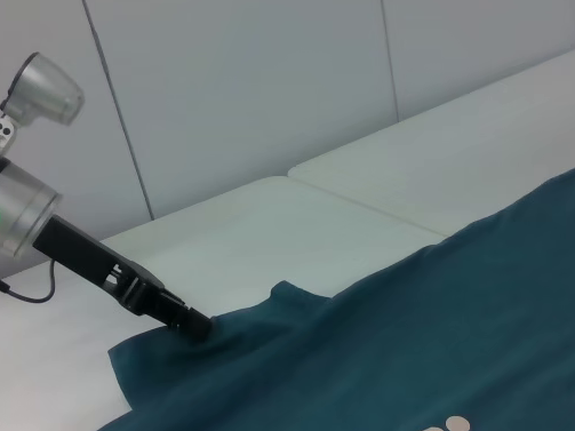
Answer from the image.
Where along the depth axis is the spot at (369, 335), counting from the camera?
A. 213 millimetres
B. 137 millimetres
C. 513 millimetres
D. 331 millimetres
C. 513 millimetres
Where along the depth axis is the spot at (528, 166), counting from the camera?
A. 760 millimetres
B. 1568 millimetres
A. 760 millimetres
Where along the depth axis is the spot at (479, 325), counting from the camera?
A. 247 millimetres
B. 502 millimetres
B. 502 millimetres
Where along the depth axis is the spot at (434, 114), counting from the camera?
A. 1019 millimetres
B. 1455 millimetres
A. 1019 millimetres
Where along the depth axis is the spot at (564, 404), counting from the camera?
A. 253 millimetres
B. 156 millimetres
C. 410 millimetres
C. 410 millimetres
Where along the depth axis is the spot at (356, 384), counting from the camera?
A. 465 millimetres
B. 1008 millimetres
A. 465 millimetres
